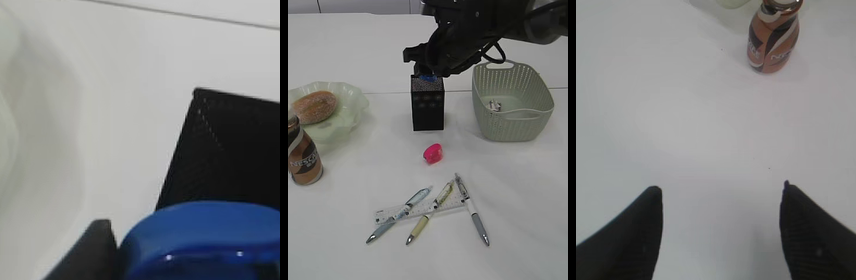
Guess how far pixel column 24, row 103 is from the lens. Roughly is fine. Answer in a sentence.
It's roughly 347 mm from the lens.
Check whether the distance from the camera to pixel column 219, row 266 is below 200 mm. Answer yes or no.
yes
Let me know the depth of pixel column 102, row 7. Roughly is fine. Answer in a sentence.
Its depth is about 354 mm.
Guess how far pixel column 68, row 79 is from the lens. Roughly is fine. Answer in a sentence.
Its depth is about 342 mm.
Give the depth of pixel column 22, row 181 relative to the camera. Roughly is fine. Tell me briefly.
Estimated at 327 mm.
